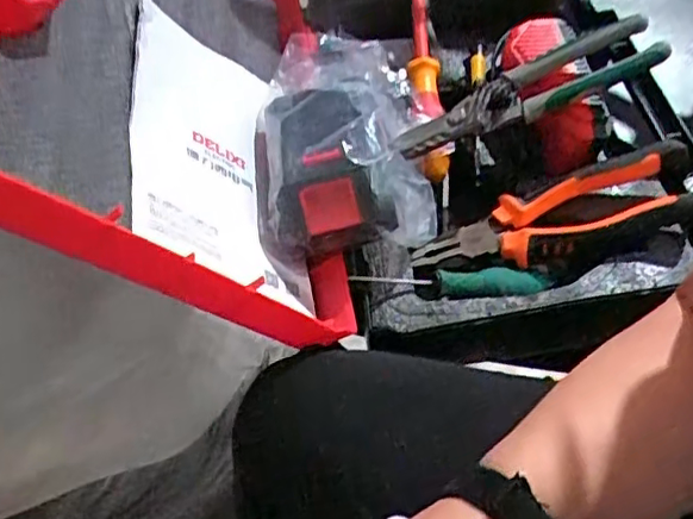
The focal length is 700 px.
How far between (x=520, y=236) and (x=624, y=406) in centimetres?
16.2

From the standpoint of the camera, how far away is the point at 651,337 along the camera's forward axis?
15.26 inches

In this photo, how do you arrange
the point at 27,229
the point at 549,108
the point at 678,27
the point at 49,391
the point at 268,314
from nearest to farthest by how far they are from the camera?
the point at 27,229 < the point at 268,314 < the point at 549,108 < the point at 49,391 < the point at 678,27

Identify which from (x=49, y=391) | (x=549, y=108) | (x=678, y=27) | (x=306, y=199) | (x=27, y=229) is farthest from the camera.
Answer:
(x=678, y=27)

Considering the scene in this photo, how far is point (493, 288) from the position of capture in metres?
0.463

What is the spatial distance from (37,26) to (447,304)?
284mm

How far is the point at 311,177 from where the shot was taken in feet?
1.407

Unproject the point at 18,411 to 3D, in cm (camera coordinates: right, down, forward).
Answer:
(-24.4, 11.3, 52.0)

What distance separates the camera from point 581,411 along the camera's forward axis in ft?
1.134

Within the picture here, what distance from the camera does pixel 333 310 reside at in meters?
0.454

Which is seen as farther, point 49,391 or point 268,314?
point 49,391

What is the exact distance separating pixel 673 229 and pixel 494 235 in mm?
116

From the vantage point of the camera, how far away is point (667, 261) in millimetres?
461

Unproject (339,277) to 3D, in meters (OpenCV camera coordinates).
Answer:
(-0.004, 0.012, 0.450)

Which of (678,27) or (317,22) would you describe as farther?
(678,27)

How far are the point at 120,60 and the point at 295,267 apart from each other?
163 mm

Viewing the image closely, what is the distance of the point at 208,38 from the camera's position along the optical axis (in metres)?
0.569

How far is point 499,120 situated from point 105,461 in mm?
431

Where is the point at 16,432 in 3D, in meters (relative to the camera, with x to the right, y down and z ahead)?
(-0.252, 0.132, 0.532)

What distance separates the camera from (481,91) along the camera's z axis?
488 mm

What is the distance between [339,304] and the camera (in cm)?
45.2

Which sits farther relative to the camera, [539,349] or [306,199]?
[539,349]

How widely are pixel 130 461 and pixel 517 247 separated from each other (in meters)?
0.393
